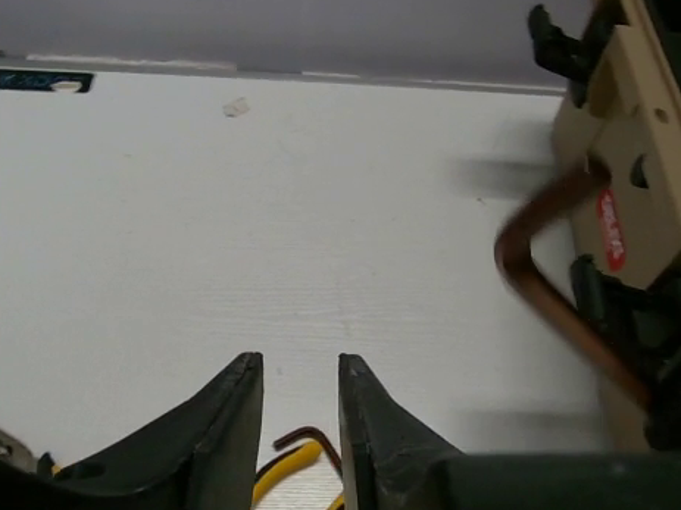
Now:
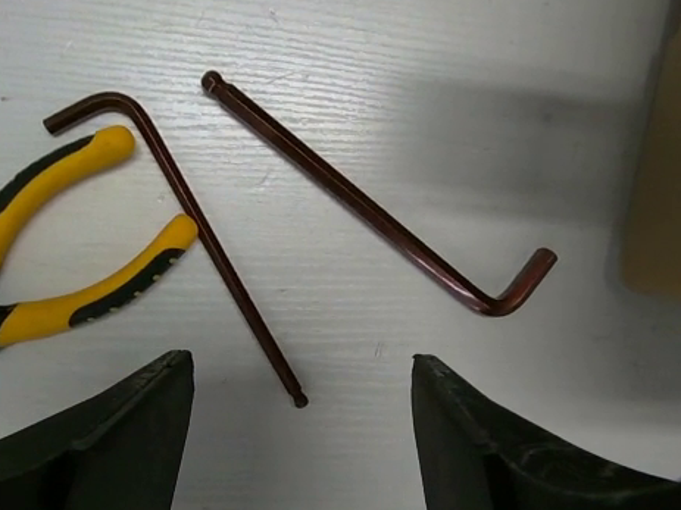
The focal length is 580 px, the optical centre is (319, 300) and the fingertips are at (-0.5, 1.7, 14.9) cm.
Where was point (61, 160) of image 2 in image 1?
[283, 460]
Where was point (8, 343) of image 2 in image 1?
out of view
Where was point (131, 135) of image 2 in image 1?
[318, 448]
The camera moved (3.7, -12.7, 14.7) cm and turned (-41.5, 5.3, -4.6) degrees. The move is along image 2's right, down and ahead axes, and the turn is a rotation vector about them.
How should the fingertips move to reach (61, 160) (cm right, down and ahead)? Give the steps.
Same point in image 1: (283, 460)
Lens distortion: small
With the camera's turn undone = (283, 460) rotated by (41.5, -5.3, 4.6) degrees = (226, 9)
Shift in x = 226 - 61 = 165 px
Pixels from centre = 226 - 319 = -93 px
Depth = (focal length * move right - pixels from centre * move ahead) / shift = (580 * 3.7 - (-93) * 14.7) / 165 = (2146 - (-1367.1)) / 165 = 3513.1 / 165 = 21.3 cm
Right of the camera = (x - centre x) * depth / focal length = (61 - 319) * 21.3 / 580 = -9.5 cm
Down from the camera = (y - centre y) * depth / focal length = (160 - 300) * 21.3 / 580 = -5.1 cm
Offset = (right, down, depth) - fingertips = (-9.5, -5.1, 21.3) - (-0.5, 1.7, 14.9) = (-9.0, -6.8, 6.4) cm
Between the fingers? no
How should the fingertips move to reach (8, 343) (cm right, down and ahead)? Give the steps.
Same point in image 1: out of view, so can't triangulate
Depth by eye: about 21.4 cm
Right of the camera = (x - centre x) * depth / focal length = (8 - 319) * 21.4 / 580 = -11.5 cm
Down from the camera = (y - centre y) * depth / focal length = (343 - 300) * 21.4 / 580 = 1.6 cm
Offset = (right, down, depth) - fingertips = (-11.5, 1.6, 21.4) - (-0.5, 1.7, 14.9) = (-11.0, -0.1, 6.5) cm
Between the fingers? no
